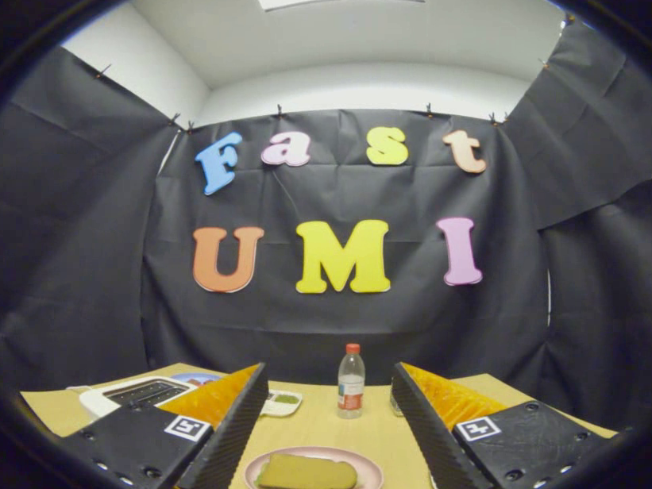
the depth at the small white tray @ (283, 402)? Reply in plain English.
That's 558 millimetres.

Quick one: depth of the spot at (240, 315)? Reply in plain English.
It's roughly 930 millimetres from the lens.

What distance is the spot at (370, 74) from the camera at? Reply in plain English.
It's 1375 millimetres away.

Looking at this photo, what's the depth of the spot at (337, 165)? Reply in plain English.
1093 millimetres, roughly.

